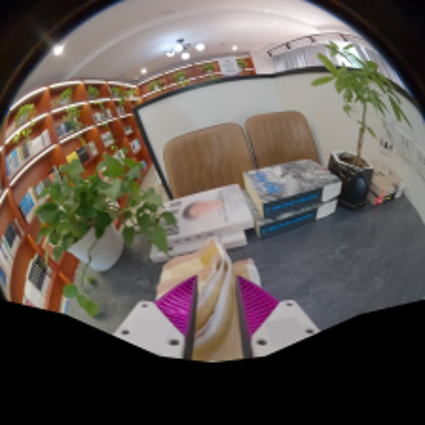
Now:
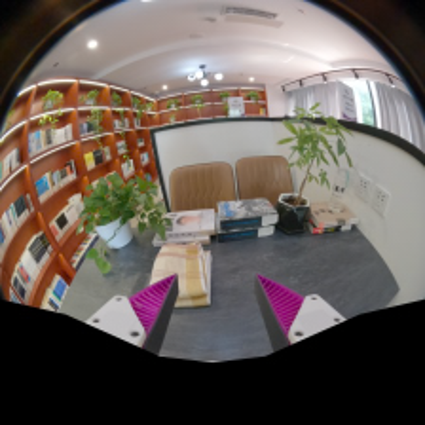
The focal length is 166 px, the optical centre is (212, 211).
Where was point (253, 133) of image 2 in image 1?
[254, 92]
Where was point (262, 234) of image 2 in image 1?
[322, 215]
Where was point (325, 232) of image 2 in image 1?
[384, 202]
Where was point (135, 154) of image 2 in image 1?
[124, 143]
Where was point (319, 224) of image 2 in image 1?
[381, 192]
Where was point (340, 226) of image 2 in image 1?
[395, 193]
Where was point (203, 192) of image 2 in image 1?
[211, 165]
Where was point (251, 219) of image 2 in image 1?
[309, 193]
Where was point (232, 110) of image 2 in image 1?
[225, 71]
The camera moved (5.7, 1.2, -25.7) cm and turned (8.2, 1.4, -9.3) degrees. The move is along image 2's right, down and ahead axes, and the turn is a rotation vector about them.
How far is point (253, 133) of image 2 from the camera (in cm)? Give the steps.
In image 1: (254, 92)
Lens distortion: too large to triangulate
Depth by eye ~ 142.0 cm
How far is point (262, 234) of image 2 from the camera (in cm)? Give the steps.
In image 1: (322, 215)
Lens distortion: too large to triangulate
Depth by eye ~ 57.8 cm
